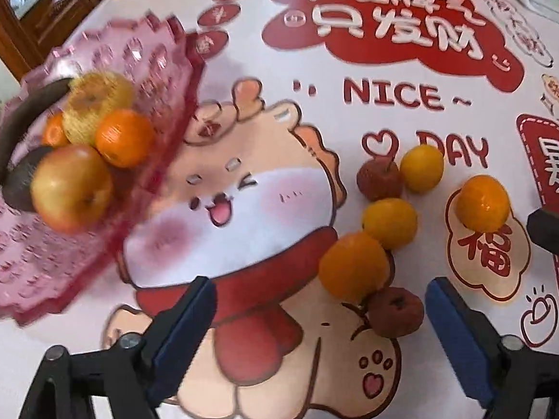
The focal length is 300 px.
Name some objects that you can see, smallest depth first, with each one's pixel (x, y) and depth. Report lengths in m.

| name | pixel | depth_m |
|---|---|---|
| orange fruit | [356, 266] | 0.148 |
| dark red fruit | [393, 312] | 0.153 |
| orange fruit | [124, 138] | 0.162 |
| orange fruit | [393, 222] | 0.171 |
| orange fruit | [483, 204] | 0.177 |
| red apple | [378, 178] | 0.187 |
| orange fruit | [422, 168] | 0.190 |

